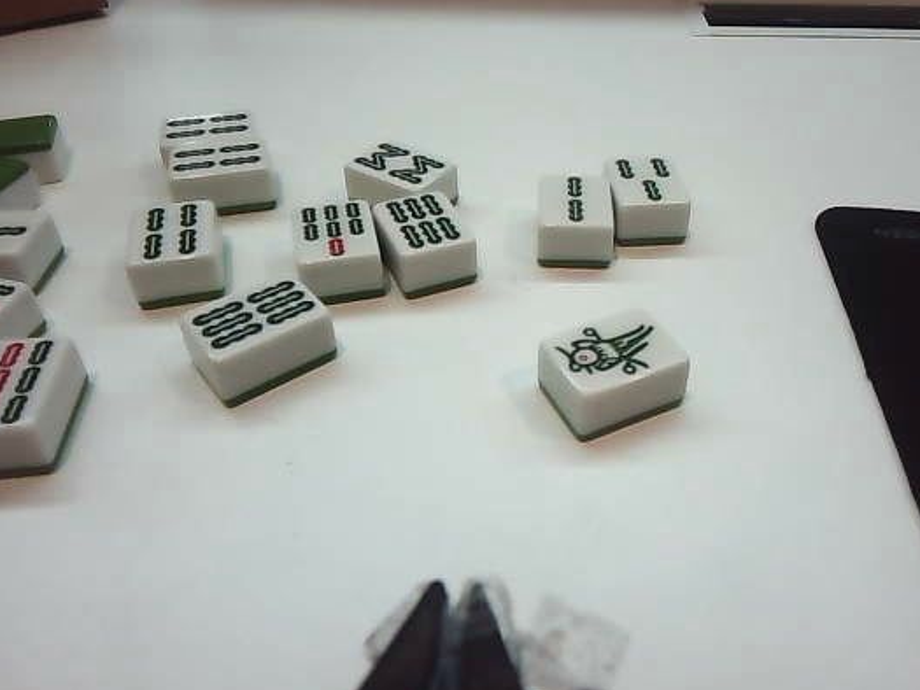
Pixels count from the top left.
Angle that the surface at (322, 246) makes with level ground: 2°
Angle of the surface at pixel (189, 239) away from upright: 90°
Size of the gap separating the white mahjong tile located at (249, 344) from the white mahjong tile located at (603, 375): 7.6 centimetres
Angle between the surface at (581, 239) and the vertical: 4°
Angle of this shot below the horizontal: 42°
